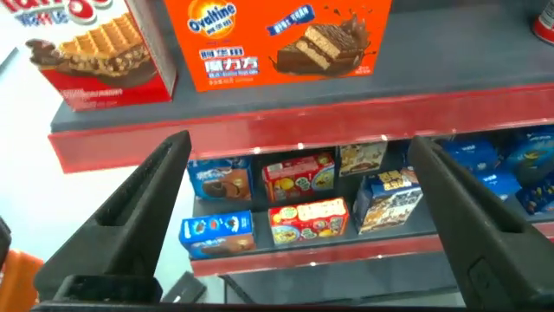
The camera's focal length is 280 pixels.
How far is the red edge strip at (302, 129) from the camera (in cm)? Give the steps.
Physical size ≈ 4.5 cm
Endpoints: (300, 107), (304, 148)
Apparent size = √((304 - 300)² + (148 - 107)²) = 41 px
Depth = focal length × physical size / apparent size = 280 × 4.5 / 41 = 30.7 cm
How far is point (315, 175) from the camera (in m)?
0.65
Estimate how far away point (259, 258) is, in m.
0.63
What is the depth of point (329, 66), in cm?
28.9
